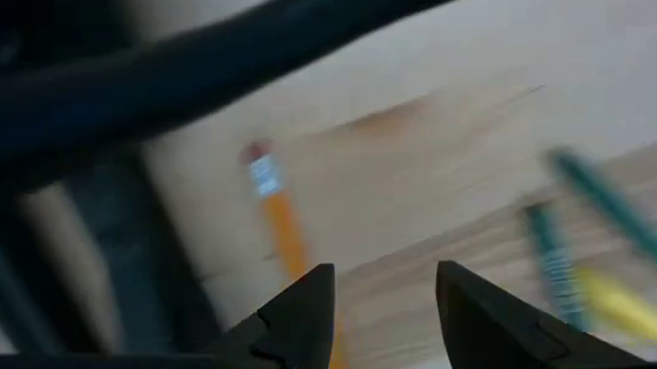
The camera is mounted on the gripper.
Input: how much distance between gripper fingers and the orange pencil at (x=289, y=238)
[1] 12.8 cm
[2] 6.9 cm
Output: 2
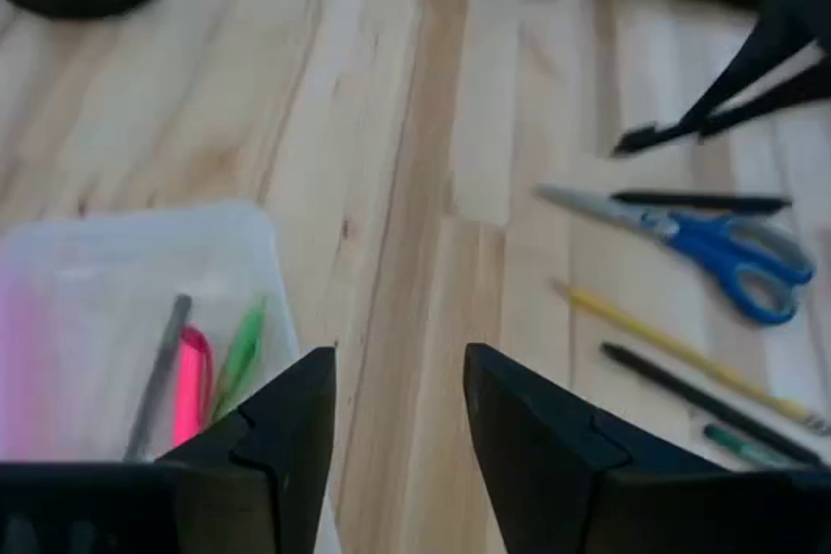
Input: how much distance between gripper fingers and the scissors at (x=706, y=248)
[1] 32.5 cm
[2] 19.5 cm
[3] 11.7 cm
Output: 1
